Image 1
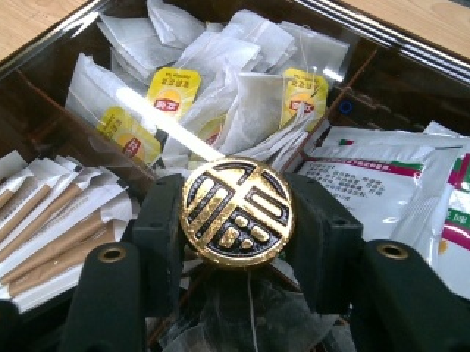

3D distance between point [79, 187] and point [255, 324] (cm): 9.4
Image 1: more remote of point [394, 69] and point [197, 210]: point [394, 69]
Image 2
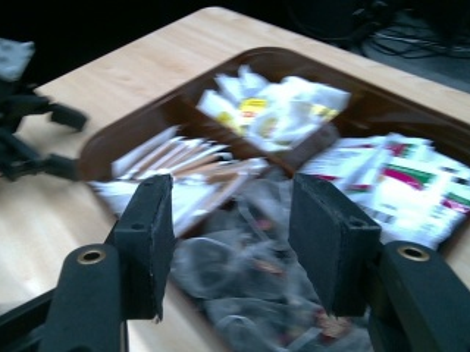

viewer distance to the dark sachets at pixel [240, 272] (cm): 20.9
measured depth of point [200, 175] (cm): 24.8
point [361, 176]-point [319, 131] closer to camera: point [361, 176]
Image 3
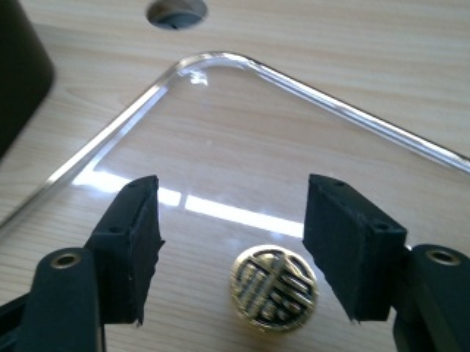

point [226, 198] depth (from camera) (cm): 17.2
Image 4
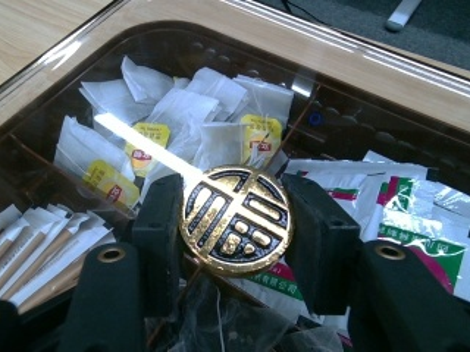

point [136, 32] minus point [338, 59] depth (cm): -8.8
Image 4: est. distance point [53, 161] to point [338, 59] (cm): 24.8
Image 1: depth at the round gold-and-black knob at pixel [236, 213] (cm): 8.5
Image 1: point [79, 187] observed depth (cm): 13.7
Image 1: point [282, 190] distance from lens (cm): 8.9
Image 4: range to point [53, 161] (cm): 18.1
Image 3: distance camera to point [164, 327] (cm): 13.9
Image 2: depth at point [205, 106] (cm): 32.3
